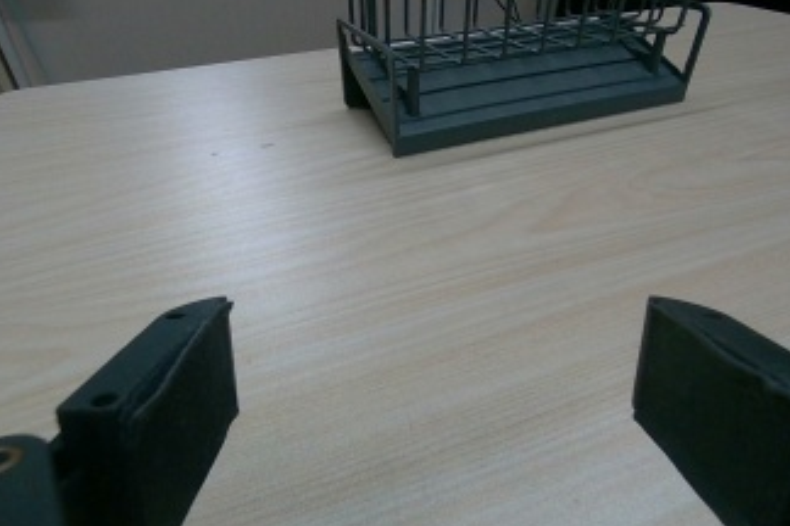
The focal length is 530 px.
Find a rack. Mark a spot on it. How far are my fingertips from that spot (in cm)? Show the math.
Where the fingertips would meet: pixel (437, 322), depth ≈ 11.4 cm
Rack: pixel (523, 62), depth ≈ 37.1 cm
Ahead = object depth - fingertip depth = 37.1 - 11.4 = 25.7 cm
Right of the fingertips ≈ 8.2 cm
Down from the fingertips ≈ -16.6 cm
Total distance = √(ahead² + right² + down²) = √(25.7² + 8.2² + (-16.6)²) = 31.7 cm
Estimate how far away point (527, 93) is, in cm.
35.3
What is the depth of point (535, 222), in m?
0.26
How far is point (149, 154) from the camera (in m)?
0.34
